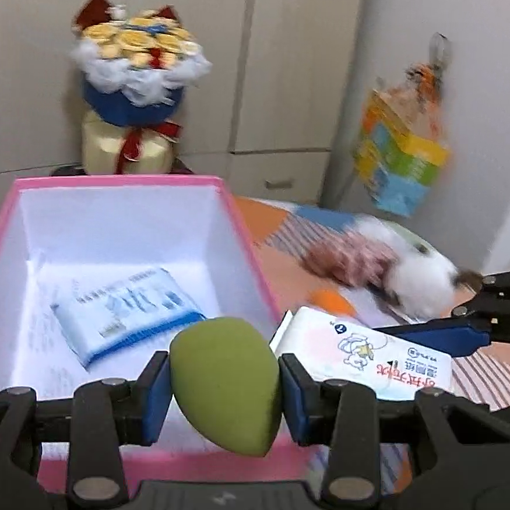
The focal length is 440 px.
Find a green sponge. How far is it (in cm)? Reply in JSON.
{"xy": [224, 368], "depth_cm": 13.8}
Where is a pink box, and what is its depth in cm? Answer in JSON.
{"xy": [62, 234], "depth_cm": 42.2}
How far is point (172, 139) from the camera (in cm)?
86.6
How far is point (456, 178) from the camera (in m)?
0.841
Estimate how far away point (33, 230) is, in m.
0.412
